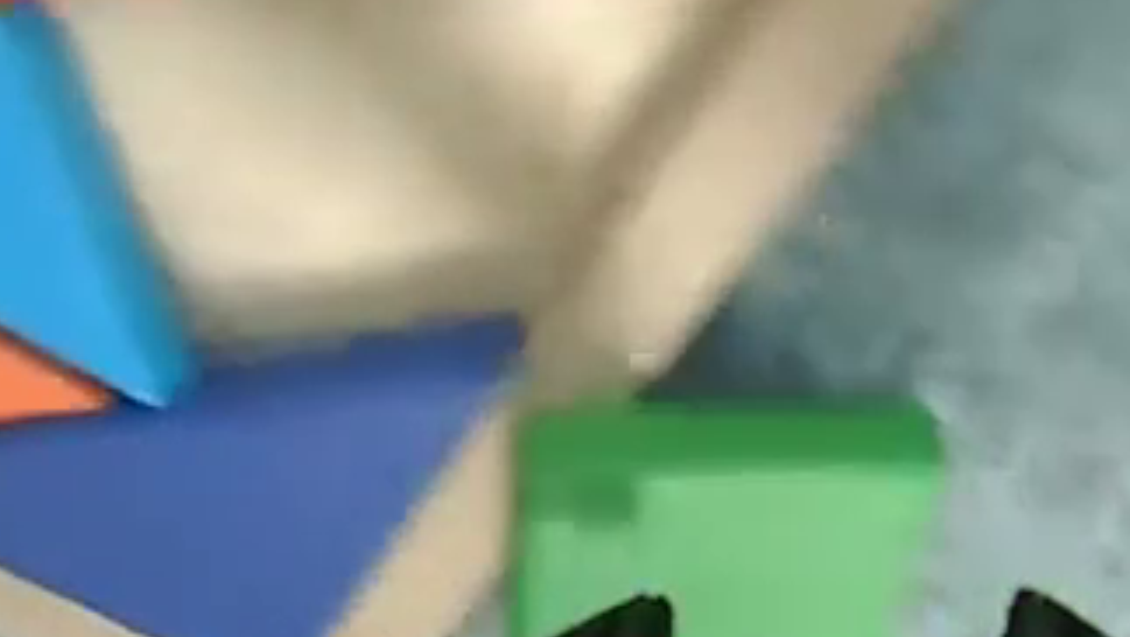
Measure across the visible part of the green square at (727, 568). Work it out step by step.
Real span ≈ 3.4 cm
Opposite edges: (508, 572), (914, 566)
Span in pixels = sqrt((914 - 508)^2 + (572 - 566)^2) = 406 px
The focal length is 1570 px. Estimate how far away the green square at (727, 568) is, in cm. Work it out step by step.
Depth = focal length * real span / span in pixels = 1570 * 3.4 / 406 = 13.1 cm
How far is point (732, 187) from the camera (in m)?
0.122
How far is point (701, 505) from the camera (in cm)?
12.8
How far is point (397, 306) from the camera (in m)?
0.137
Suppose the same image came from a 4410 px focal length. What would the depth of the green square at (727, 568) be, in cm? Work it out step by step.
Depth = focal length * real span / span in pixels = 4410 * 3.4 / 406 = 36.9 cm
